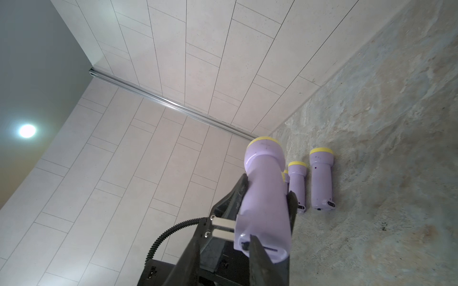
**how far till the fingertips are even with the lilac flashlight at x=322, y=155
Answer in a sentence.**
In the gripper's forward direction, the gap from the tips to the lilac flashlight at x=322, y=155 measures 9.7 in.

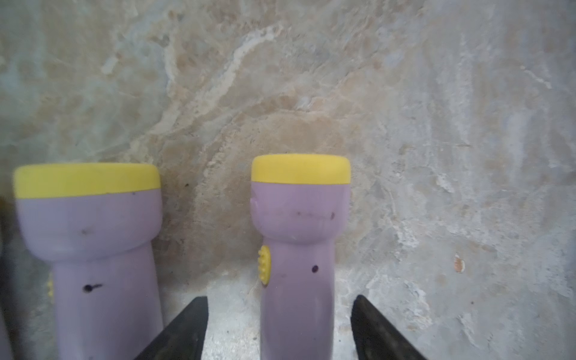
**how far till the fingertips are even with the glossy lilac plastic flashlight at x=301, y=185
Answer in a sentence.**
In the gripper's forward direction, the gap from the tips to the glossy lilac plastic flashlight at x=301, y=185 measures 0.3 in.

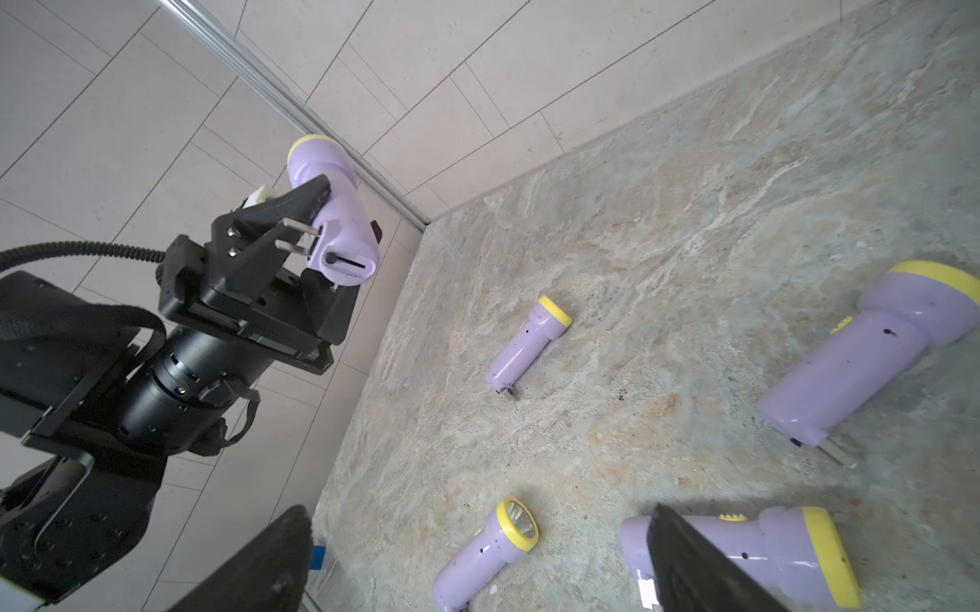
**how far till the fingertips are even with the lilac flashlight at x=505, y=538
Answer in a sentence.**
In the gripper's forward direction, the gap from the tips to the lilac flashlight at x=505, y=538 measures 5.4 in.

